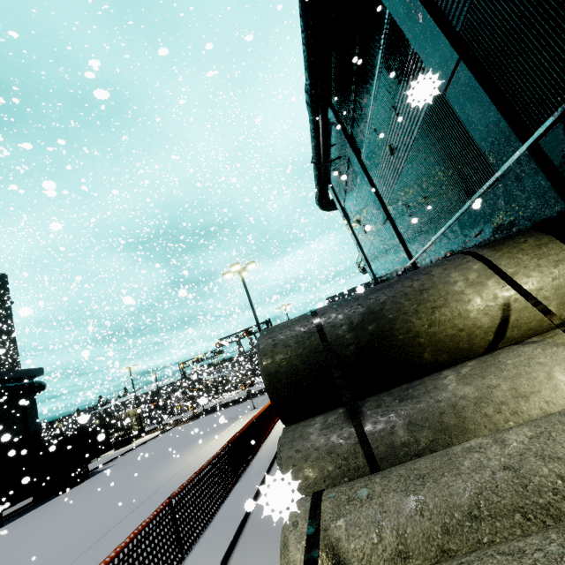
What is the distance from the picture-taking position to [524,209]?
6.01 m

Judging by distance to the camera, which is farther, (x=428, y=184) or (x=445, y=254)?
(x=445, y=254)

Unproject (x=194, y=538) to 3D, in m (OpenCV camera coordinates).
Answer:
(-1.85, 5.38, 5.94)

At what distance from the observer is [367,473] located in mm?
3527

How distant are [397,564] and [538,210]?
679 cm

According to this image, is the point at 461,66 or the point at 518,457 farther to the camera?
the point at 461,66

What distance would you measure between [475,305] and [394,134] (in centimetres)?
834

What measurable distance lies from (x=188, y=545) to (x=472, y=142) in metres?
11.2

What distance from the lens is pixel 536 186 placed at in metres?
5.55

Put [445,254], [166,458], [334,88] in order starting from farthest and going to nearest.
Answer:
[166,458], [334,88], [445,254]

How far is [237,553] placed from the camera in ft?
17.4

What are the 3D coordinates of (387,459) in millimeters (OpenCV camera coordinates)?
(1326, 2225, 3551)

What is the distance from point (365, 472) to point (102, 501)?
16.0 meters

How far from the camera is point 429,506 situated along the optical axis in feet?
6.12

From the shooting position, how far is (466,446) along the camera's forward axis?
222 centimetres

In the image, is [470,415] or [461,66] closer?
[470,415]

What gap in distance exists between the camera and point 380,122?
36.4 feet

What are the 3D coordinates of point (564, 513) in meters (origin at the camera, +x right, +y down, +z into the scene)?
(1.64, 1.34, 1.64)

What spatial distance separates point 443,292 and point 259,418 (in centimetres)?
1048

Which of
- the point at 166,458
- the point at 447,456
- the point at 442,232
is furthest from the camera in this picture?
the point at 166,458

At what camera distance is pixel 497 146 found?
6062mm

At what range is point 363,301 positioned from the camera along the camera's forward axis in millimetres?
5277

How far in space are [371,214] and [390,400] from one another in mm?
14168
